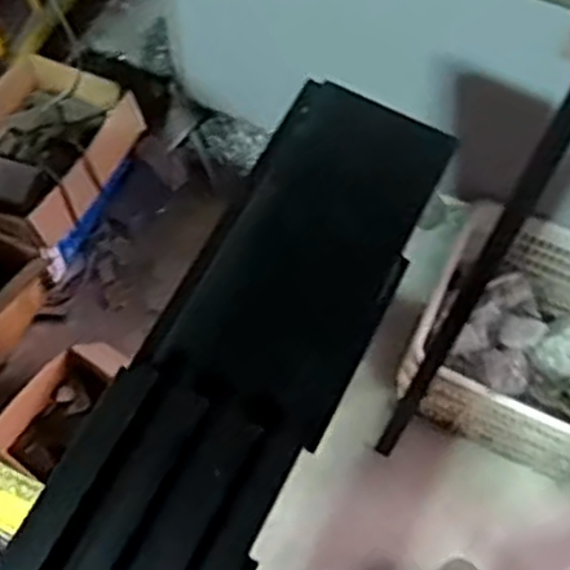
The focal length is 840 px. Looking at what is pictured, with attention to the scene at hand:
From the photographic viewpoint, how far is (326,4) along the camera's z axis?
1.21 metres

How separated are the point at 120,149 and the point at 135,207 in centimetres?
17.2

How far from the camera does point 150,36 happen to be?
202.9cm

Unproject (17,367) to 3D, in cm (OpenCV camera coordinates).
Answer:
(-53.6, 16.7, 170.1)

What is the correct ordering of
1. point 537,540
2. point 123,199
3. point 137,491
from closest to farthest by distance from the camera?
point 137,491 < point 537,540 < point 123,199

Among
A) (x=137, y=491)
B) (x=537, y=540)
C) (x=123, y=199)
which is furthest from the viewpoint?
(x=123, y=199)

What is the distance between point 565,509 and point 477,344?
14.33 inches

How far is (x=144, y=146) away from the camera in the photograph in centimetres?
178.7

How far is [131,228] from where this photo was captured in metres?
1.78

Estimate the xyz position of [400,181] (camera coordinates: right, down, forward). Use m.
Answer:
(0.103, -0.092, 0.754)

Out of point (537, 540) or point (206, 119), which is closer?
point (537, 540)

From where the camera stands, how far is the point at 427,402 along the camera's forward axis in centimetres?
153.7

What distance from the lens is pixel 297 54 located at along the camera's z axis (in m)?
1.27

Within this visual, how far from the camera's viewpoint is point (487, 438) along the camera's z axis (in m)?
1.57

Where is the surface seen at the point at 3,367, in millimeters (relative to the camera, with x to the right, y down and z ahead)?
(-564, 167, 1697)

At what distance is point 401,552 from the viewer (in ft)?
5.19

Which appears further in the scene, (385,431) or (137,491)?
(385,431)

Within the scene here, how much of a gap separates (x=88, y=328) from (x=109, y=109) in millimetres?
436

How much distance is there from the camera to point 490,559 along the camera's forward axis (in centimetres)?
155.9

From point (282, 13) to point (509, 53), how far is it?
32.8cm

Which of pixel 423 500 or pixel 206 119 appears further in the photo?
pixel 206 119

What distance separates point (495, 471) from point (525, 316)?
0.32 metres

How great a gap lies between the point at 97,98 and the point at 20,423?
0.66 m
